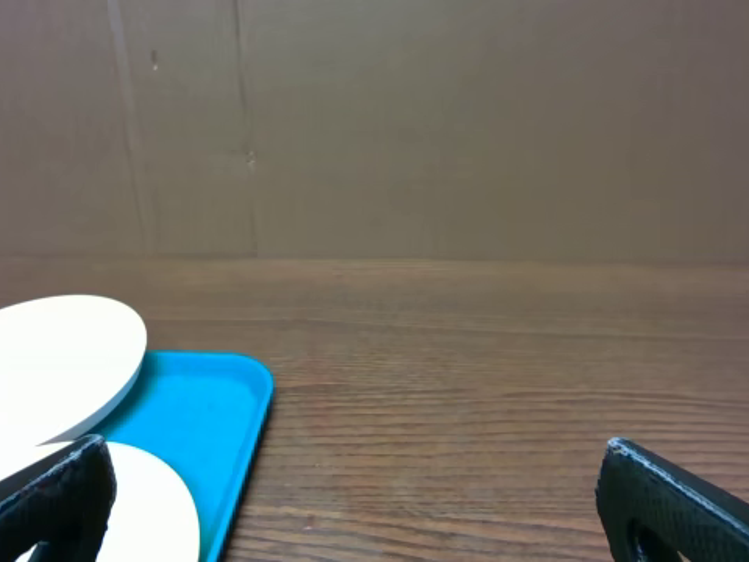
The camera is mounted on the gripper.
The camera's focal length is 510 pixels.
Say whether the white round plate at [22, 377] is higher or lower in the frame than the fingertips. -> In the frame, the white round plate at [22, 377] appears higher than the fingertips.
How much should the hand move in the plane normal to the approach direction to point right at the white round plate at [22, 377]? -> Go 26.5 cm to the left and 16.6 cm down.
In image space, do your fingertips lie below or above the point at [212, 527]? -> In the picture, the fingertips are above the point at [212, 527].
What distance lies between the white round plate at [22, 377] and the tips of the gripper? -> That's about 40.6 cm.
